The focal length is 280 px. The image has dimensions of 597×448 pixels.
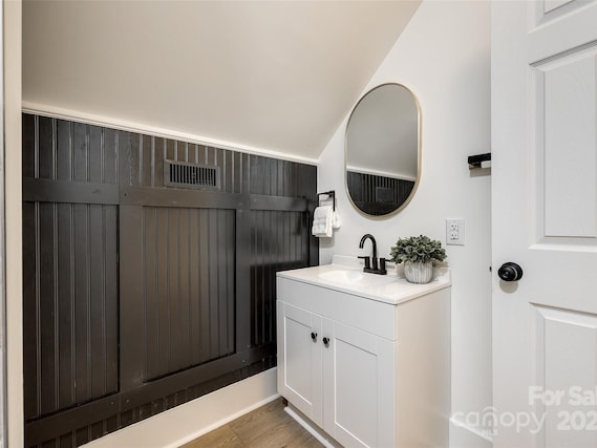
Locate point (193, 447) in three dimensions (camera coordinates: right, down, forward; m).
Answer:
(-0.57, 1.21, 1.52)

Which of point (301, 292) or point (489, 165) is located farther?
point (301, 292)

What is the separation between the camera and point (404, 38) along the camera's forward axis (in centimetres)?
165

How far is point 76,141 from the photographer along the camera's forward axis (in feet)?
4.12

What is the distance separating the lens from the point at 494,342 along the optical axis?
1095 mm

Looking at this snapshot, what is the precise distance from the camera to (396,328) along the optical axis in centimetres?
114

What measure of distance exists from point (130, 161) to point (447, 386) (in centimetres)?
198

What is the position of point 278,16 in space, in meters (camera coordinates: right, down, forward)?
(-0.09, -0.98, 1.32)

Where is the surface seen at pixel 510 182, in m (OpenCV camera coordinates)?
(0.79, -0.16, 1.03)

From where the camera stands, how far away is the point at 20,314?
607mm

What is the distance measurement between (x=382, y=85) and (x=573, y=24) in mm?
957

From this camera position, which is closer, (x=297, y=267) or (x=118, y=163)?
(x=118, y=163)

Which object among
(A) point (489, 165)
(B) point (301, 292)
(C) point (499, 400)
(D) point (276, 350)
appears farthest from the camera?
(D) point (276, 350)

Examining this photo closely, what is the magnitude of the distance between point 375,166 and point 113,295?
164cm

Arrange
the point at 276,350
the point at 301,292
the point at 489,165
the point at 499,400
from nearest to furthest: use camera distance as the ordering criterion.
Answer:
1. the point at 499,400
2. the point at 489,165
3. the point at 301,292
4. the point at 276,350

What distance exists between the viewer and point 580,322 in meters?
0.90

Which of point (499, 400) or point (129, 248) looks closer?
point (499, 400)

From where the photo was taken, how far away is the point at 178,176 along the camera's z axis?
1537 millimetres

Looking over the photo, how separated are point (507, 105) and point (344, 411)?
150cm

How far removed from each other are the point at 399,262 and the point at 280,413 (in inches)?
48.3

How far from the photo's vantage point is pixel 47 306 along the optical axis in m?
1.20

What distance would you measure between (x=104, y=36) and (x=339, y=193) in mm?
1523

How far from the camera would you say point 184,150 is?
1566mm
